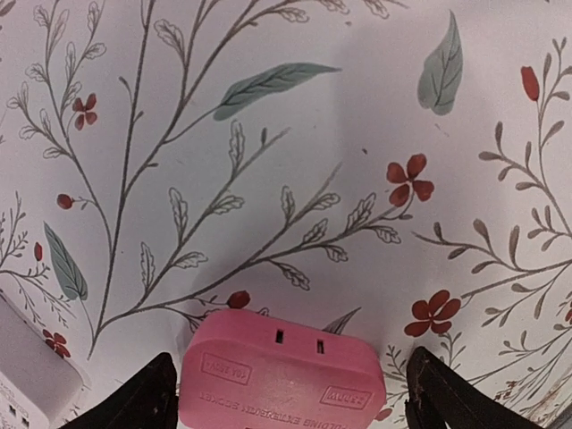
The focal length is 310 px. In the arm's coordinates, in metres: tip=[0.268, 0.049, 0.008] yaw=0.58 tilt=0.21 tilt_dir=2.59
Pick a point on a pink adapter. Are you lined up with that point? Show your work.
Pink adapter: pixel (259, 371)
Spot straight below the gripper: (290, 370)
Gap right in the picture ~ -0.008 m
Gap up in the picture ~ 0.010 m
Picture right, in the arm's axes = (cos(yaw), sin(yaw)) = (cos(0.58), sin(0.58)) = (0.836, 0.548)
Picture up, in the arm's axes = (-sin(yaw), cos(yaw)) = (-0.548, 0.836)
Move = gap right * picture right + gap up * picture up = -0.008 * (0.836, 0.548) + 0.010 * (-0.548, 0.836) = (-0.012, 0.004) m
Goal = tip + move = (0.268, 0.049) + (-0.012, 0.004) = (0.256, 0.053) m
Length of the move = sqrt((-0.012)**2 + 0.004**2) = 0.013 m
Lined up (within 0.02 m)? 0.013 < 0.02, so yes
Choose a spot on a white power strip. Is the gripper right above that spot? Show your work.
White power strip: pixel (52, 382)
Spot straight below the gripper: (290, 370)
Gap right in the picture ~ -0.109 m
Gap up in the picture ~ -0.023 m
Picture right, in the arm's axes = (cos(yaw), sin(yaw)) = (cos(0.58), sin(0.58)) = (0.836, 0.548)
Picture up, in the arm's axes = (-sin(yaw), cos(yaw)) = (-0.548, 0.836)
Move = gap right * picture right + gap up * picture up = -0.109 * (0.836, 0.548) + (-0.023) * (-0.548, 0.836) = (-0.079, -0.079) m
Goal = tip + move = (0.268, 0.049) + (-0.079, -0.079) = (0.189, -0.030) m
Length of the move = sqrt((-0.079)**2 + (-0.079)**2) = 0.112 m
Lined up (within 0.02 m)? 0.112 >= 0.02, so no
